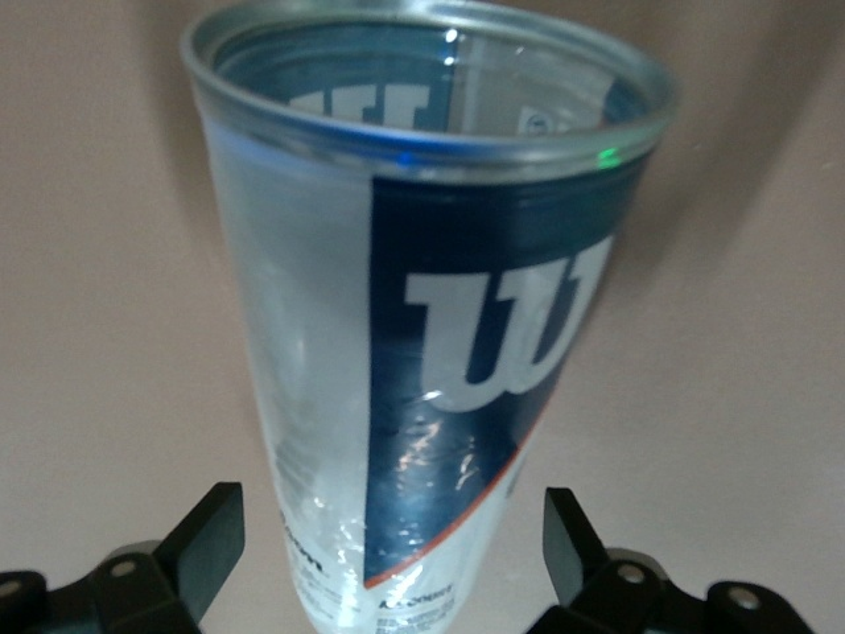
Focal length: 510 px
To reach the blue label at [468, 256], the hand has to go right.
